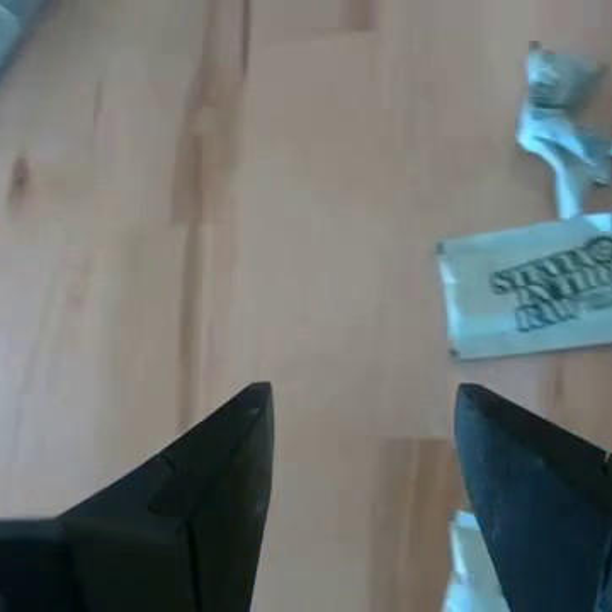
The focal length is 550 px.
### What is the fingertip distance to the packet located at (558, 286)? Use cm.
About 6.9 centimeters.

